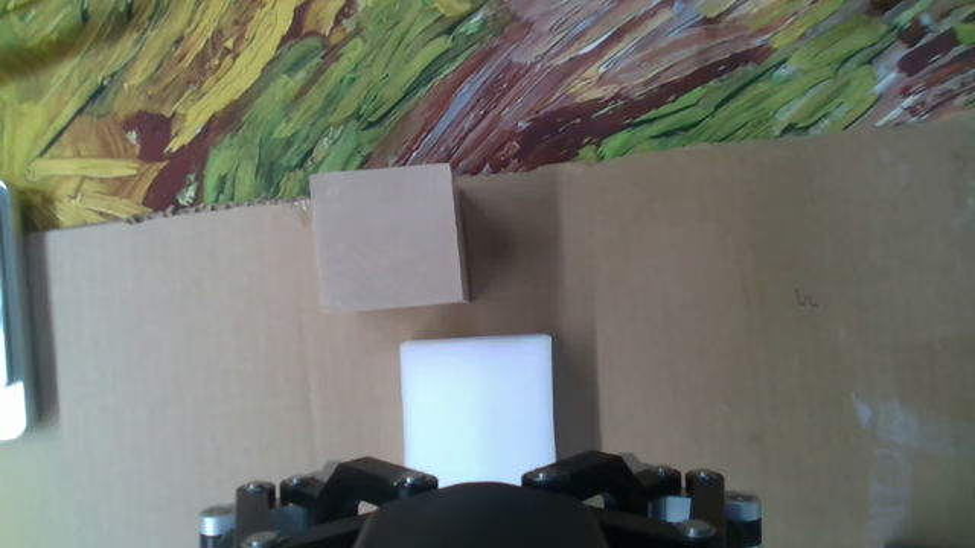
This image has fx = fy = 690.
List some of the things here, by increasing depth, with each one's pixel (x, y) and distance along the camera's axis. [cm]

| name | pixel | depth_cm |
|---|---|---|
| brown cardboard box | [387, 238] | 28.2 |
| white block | [476, 408] | 31.3 |
| silver electronic device | [17, 401] | 33.7 |
| brown cardboard box | [791, 320] | 33.9 |

